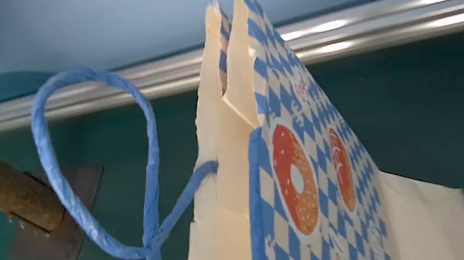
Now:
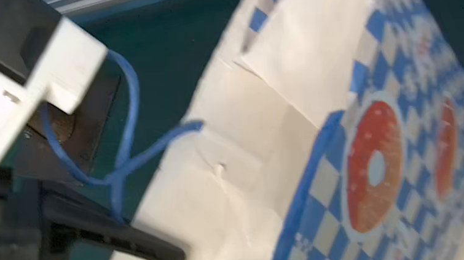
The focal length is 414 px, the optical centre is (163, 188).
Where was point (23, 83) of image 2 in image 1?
moved
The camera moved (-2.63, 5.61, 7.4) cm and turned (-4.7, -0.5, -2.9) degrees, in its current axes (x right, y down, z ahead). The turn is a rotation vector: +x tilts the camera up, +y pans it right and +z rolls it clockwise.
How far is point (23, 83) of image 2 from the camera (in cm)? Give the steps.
In image 1: it moved, so can't triangulate
Estimated depth ≈ 17.1 cm
